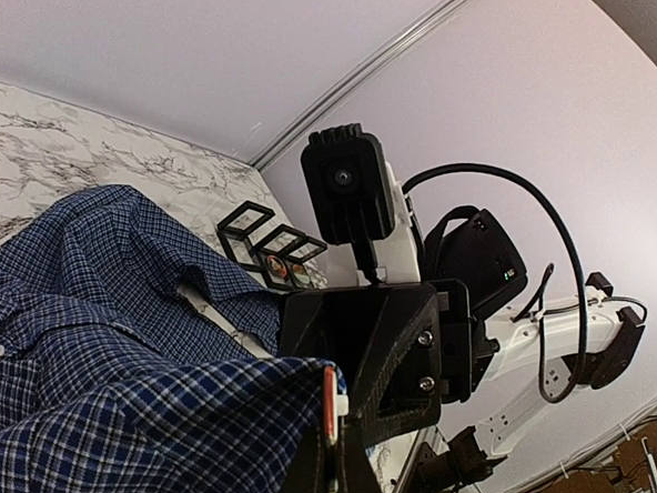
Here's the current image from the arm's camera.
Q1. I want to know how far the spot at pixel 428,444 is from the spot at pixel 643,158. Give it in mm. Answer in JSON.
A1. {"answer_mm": 742}

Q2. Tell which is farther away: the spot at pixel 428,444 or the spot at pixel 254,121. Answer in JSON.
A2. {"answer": "spot at pixel 254,121"}

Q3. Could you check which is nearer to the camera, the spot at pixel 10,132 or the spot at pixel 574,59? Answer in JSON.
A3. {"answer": "spot at pixel 10,132"}

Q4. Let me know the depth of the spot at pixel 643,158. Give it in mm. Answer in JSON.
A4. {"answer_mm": 581}

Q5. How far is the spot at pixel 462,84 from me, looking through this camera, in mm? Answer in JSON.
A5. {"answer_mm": 752}

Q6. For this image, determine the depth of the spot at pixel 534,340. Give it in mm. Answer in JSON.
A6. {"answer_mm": 299}

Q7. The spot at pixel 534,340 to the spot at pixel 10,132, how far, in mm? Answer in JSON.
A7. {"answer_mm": 589}

